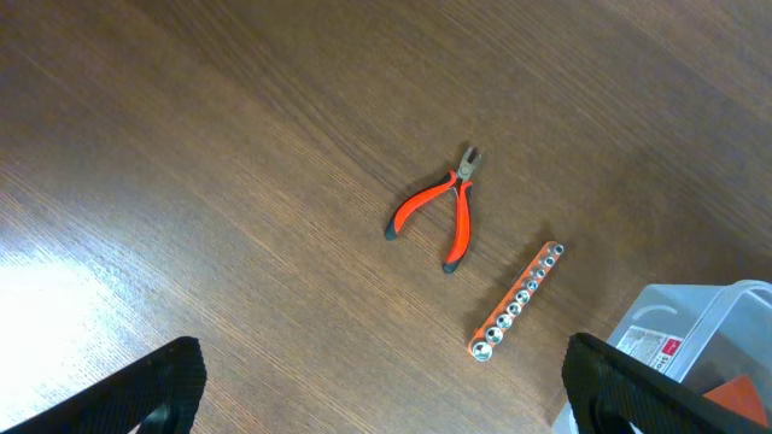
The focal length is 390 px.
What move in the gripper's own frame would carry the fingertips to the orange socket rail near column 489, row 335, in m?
0.085 m right, 0.161 m down, 0.181 m forward
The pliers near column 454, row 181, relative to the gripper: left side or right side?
Right
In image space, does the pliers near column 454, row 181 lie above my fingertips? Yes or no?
Yes
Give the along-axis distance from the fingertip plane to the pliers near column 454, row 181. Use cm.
25.2 cm
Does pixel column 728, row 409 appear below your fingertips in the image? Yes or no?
Yes
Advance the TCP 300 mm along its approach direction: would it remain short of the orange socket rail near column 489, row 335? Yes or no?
No
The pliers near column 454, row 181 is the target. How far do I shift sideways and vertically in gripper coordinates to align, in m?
0.058 m right, 0.050 m down
